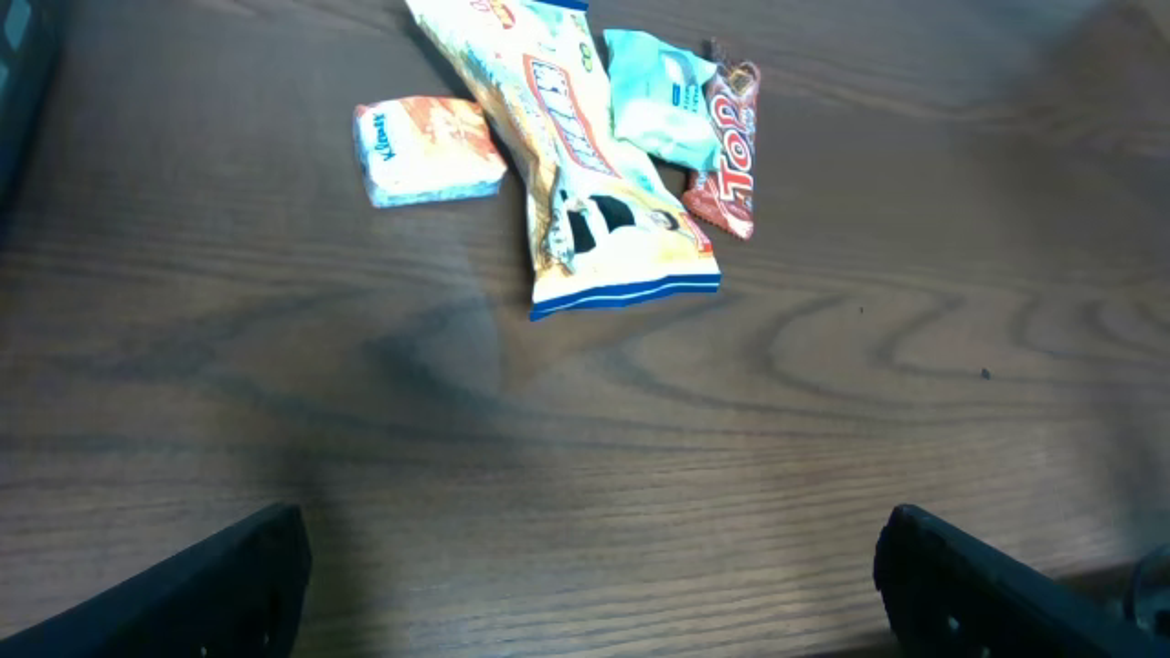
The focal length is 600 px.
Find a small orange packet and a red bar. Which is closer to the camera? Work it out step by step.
Small orange packet: at (426, 150), depth ≈ 29.4 cm
Red bar: at (733, 150), depth ≈ 38.5 cm
Compare the depths: 29.4 < 38.5
Closer to the camera: small orange packet
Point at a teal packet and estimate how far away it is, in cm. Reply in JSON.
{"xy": [653, 95], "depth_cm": 34.5}
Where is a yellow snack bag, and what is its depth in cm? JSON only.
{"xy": [576, 165], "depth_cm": 30.4}
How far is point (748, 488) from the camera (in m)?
0.317
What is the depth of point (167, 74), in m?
0.300
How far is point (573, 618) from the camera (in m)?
0.261
